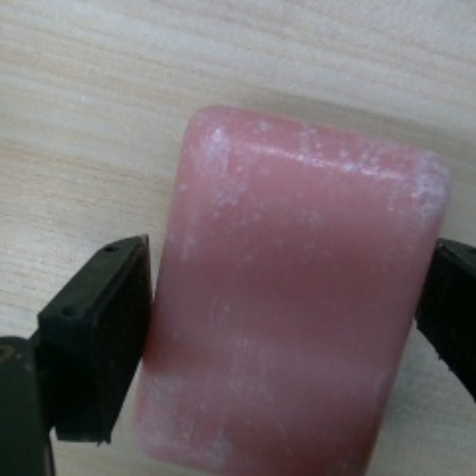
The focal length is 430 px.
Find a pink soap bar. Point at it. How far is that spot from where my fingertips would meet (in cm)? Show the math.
Where the fingertips would meet: pixel (281, 262), depth ≈ 11.2 cm
Pink soap bar: pixel (310, 203), depth ≈ 7.1 cm
Ahead = object depth − fingertip depth = 7.1 − 11.2 = -4.1 cm
Right of the fingertips ≈ 0.2 cm
Down from the fingertips ≈ -1.2 cm
Straight-line distance = √(ahead² + right² + down²) = √((-4.1)² + 0.2² + (-1.2)²) = 4.3 cm
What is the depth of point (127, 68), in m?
0.107
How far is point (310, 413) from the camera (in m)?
0.077
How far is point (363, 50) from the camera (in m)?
0.103
